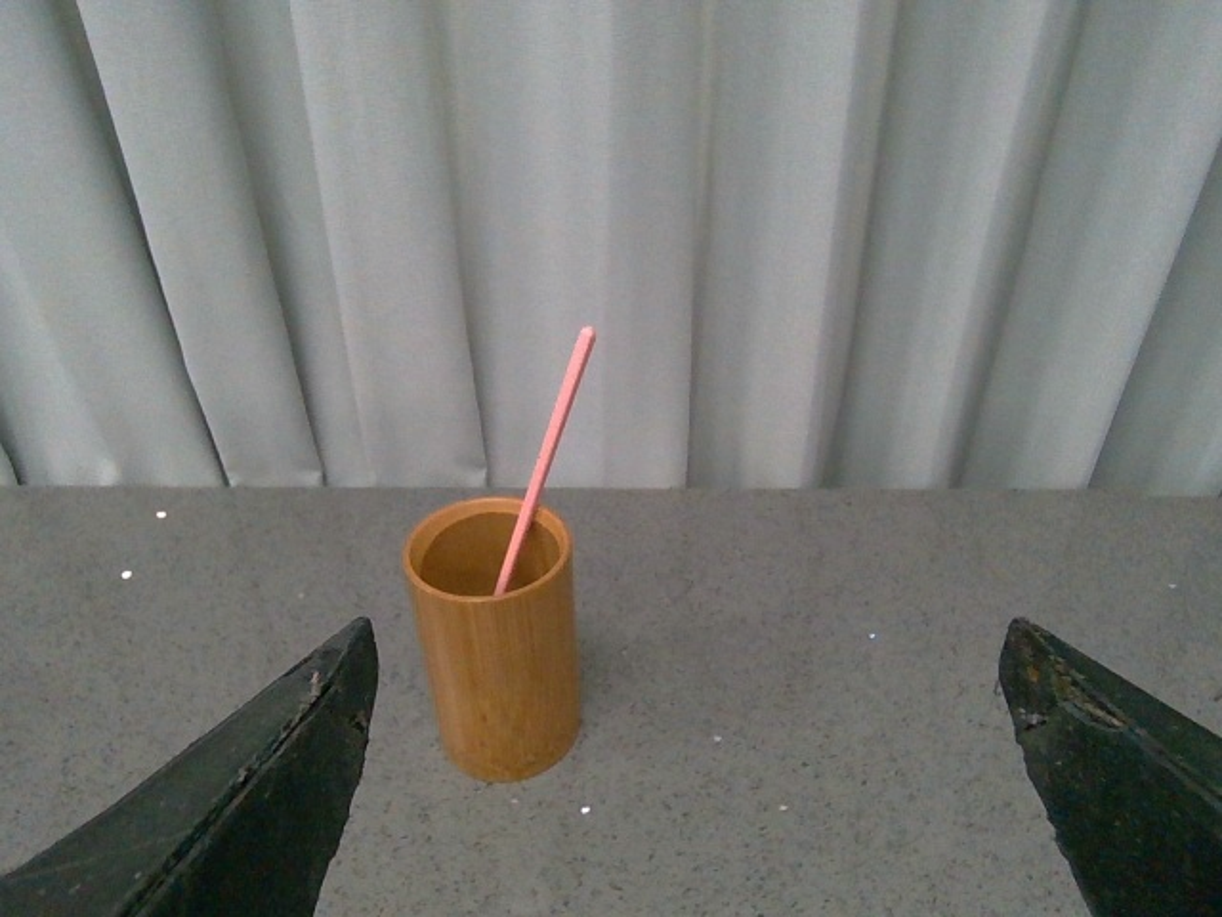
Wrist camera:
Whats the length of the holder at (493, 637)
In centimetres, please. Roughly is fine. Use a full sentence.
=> At full length, the holder at (493, 637) measures close to 15cm.
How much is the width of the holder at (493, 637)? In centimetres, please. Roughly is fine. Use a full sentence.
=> The physical width of the holder at (493, 637) comes out to 8cm.
